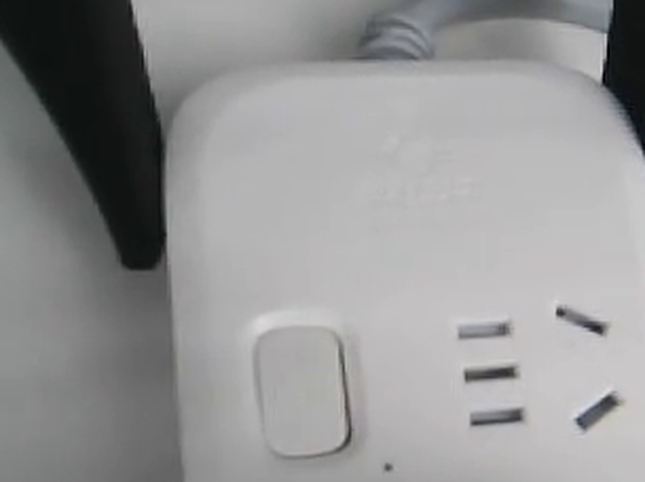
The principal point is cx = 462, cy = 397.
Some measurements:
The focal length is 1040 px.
1. If the camera's axes are x right, y down, z forward, what are the coordinates of the switch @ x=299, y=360 relative to the camera, in centimetres?
-2.1, -0.5, 13.6
2. x, y, z in centimetres of the power strip relative to the camera (x right, y down, z forward)?
-0.6, -1.5, 14.2
